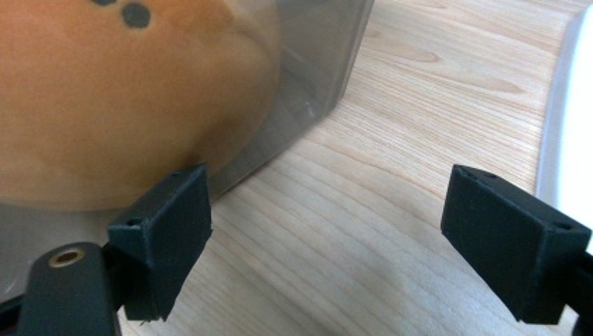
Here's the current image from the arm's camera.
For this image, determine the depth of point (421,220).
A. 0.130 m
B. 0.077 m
A
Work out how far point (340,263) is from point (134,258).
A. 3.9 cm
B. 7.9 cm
B
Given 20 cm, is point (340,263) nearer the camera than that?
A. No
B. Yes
B
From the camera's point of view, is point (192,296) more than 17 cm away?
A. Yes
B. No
B
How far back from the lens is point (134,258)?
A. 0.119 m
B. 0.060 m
B
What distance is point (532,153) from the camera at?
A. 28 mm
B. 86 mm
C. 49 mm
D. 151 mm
D
